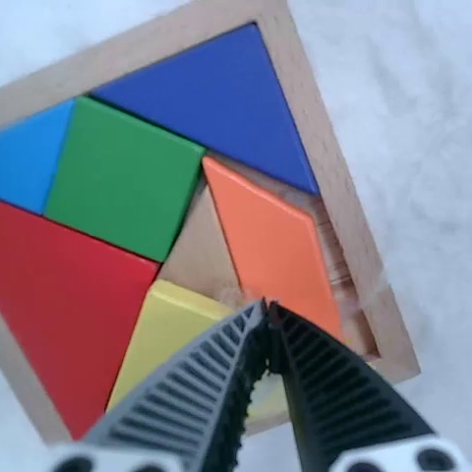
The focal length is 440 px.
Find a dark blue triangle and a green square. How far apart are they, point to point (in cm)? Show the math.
Dark blue triangle: pixel (219, 98), depth ≈ 12.2 cm
Green square: pixel (127, 177), depth ≈ 12.4 cm
Offset across the image ≈ 3.4 cm
Depth offset = 12.4 − 12.2 = 0.2 cm
Distance = √(offset across the image² + depth offset²) = √(3.4² + 0.2²) = 3.4 cm
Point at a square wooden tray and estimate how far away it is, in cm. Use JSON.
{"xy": [357, 247], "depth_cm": 13.3}
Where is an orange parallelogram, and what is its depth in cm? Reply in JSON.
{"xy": [274, 251], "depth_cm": 13.0}
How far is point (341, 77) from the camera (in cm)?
12.6
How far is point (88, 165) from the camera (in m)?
0.123
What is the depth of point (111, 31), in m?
0.122
